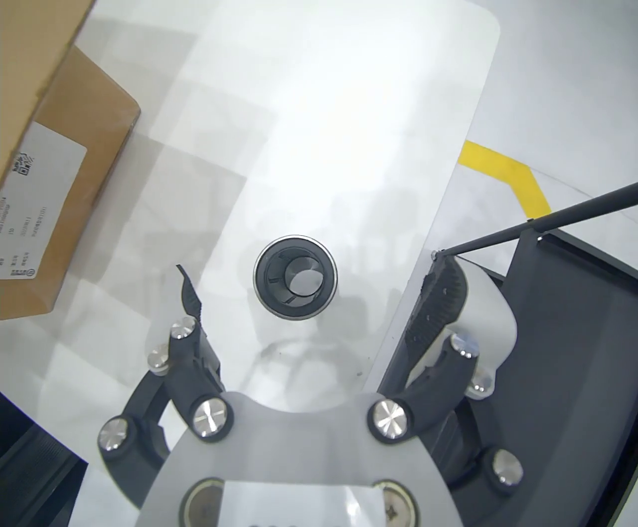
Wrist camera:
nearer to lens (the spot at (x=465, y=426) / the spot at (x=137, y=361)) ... the spot at (x=465, y=426)
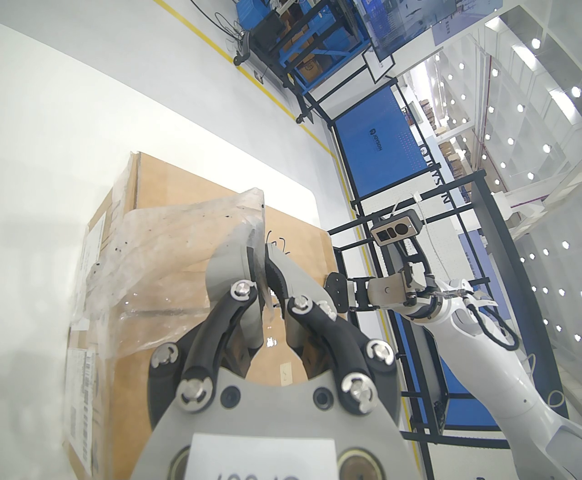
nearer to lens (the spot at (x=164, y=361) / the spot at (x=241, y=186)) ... the spot at (x=164, y=361)
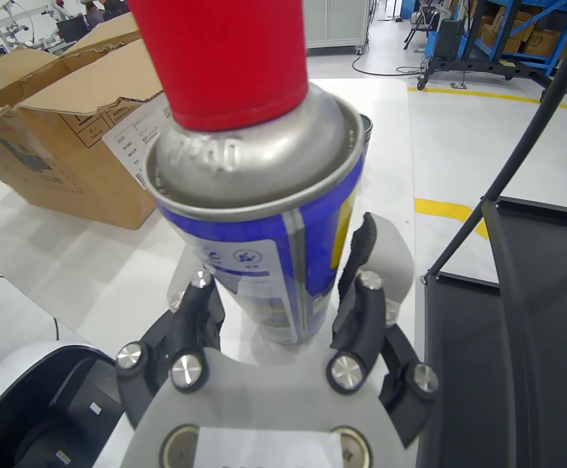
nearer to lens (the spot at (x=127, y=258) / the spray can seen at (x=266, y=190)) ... the spray can seen at (x=266, y=190)
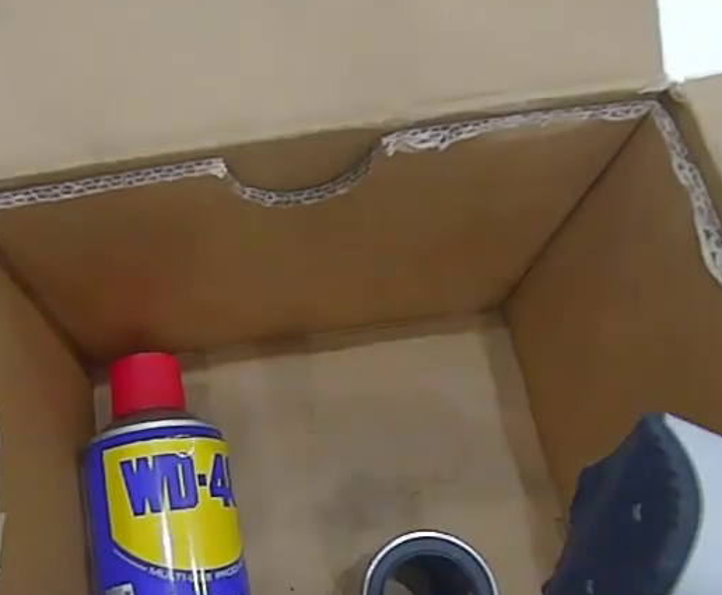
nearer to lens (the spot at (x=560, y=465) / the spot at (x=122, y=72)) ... the spot at (x=122, y=72)
